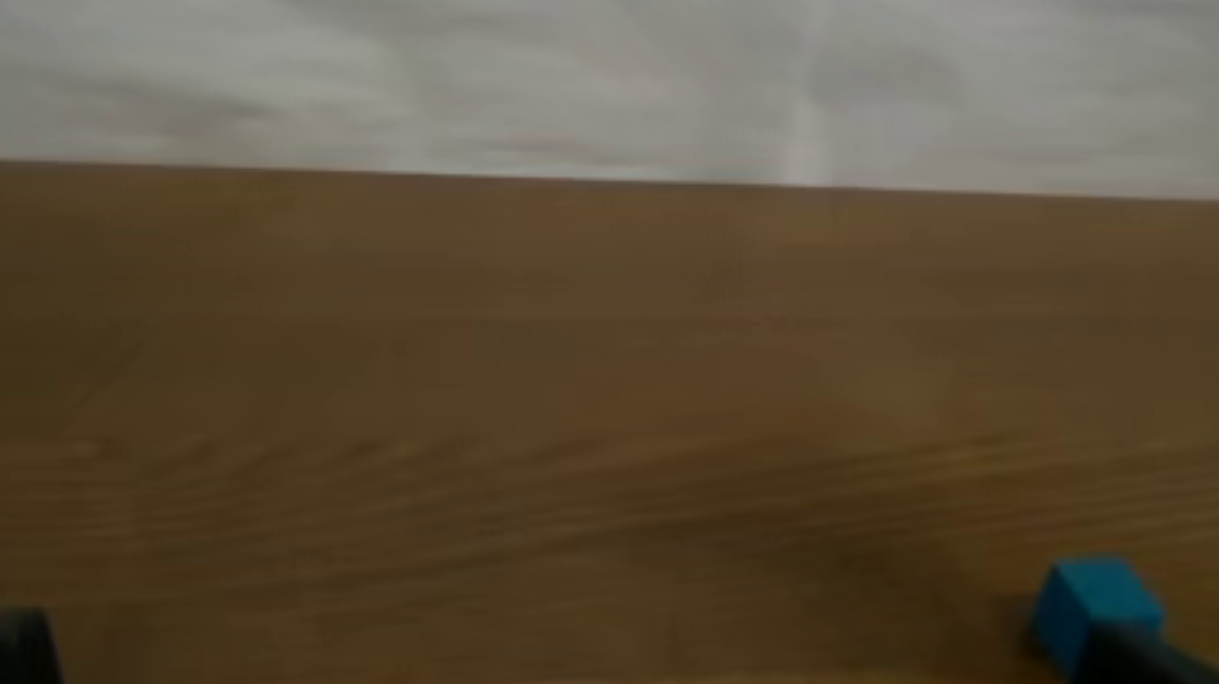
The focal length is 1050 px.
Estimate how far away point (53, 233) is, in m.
0.529
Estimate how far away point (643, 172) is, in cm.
66.4
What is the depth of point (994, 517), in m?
0.404
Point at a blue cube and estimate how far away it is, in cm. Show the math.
Position in the image: (1094, 595)
Edges: (1035, 634), (1141, 579)
Size in the image = √((1141 − 1035)² + (634 − 579)²) = 119 px
True size ≈ 3.8 cm
Depth = focal length × true size / size in the image = 1050 × 3.8 / 119 = 33.5 cm
